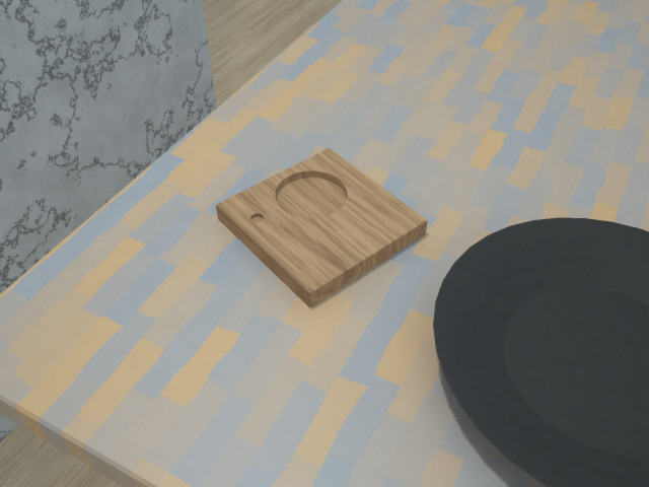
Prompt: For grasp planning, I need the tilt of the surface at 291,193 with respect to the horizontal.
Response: 0 degrees

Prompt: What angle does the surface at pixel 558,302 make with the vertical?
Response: 90 degrees

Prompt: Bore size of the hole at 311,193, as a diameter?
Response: 2 in

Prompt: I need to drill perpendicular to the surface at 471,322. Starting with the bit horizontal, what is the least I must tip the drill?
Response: 62 degrees

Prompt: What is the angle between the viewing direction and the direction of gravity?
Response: 45 degrees

